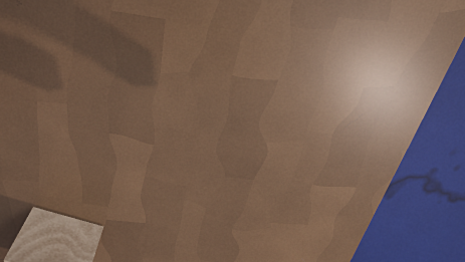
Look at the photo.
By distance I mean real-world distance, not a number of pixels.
Input: how far apart the point at column 6, row 6 and the point at column 299, row 219
No need to be exact.
Output: 16 centimeters
Input: please estimate depth for the point at column 265, row 247
No need to be exact.
Output: 22 centimeters
Input: Which is the more faraway one, the point at column 137, row 106 or the point at column 194, row 227?
Output: the point at column 194, row 227
Input: Estimate the camera's range to the point at column 447, row 260. No need to be exact.
Output: 23 centimeters
Input: depth from camera for the point at column 299, row 219
No need to be exact.
Output: 21 centimeters
